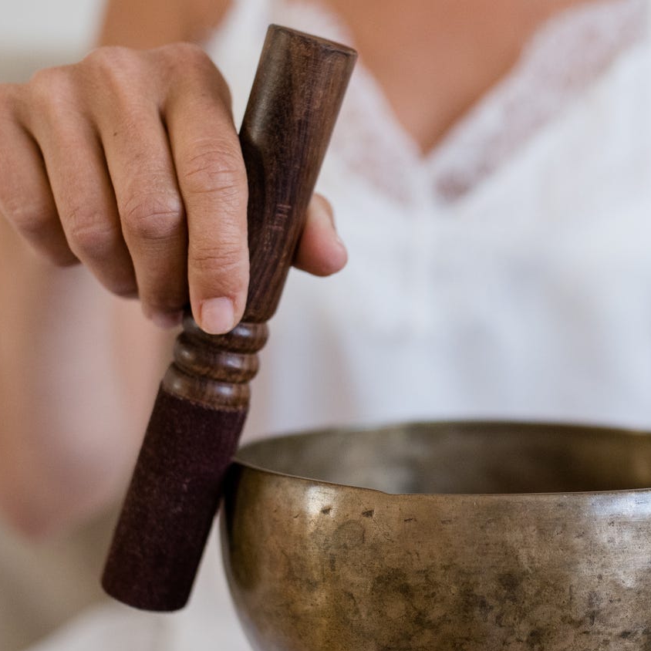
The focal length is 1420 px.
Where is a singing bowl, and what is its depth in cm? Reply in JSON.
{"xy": [496, 578], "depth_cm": 39.4}
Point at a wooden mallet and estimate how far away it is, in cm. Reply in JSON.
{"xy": [226, 360], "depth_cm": 42.9}
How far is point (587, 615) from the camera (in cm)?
39.9
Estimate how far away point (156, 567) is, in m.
0.452
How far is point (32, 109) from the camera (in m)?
0.428
